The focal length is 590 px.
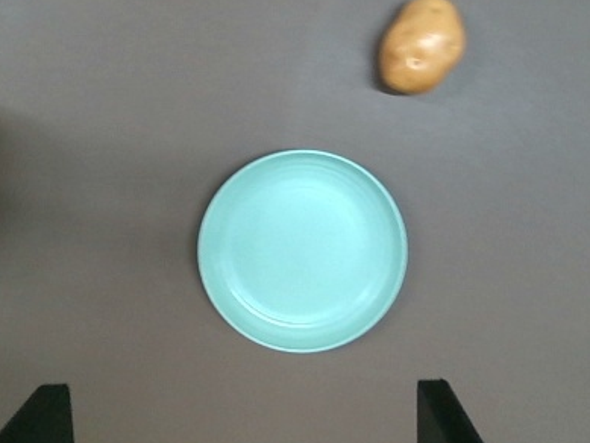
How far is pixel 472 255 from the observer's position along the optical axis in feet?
1.942

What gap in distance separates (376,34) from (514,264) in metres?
0.268

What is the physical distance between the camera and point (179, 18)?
1.781ft

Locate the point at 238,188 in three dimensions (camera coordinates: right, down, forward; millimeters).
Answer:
(-53, -32, 556)

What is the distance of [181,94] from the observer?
1.825ft

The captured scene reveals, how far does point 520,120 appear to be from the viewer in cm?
56.8

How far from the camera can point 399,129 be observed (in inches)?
22.32

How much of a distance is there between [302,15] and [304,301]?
27.8 centimetres

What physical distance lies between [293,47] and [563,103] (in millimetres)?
270

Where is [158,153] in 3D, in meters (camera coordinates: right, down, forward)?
(-0.133, -0.066, 0.566)

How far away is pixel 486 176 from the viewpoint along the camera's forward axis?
1.895 ft

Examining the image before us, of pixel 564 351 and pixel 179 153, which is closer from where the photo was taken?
pixel 179 153

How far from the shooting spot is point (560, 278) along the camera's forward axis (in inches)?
23.57

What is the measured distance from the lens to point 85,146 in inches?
22.18

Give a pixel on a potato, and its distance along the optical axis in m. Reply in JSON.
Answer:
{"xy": [422, 43], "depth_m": 0.501}

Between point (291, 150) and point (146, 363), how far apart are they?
0.264 metres

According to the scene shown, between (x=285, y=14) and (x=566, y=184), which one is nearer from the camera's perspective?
(x=285, y=14)

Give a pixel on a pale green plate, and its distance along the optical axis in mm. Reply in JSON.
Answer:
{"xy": [302, 249], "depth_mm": 578}
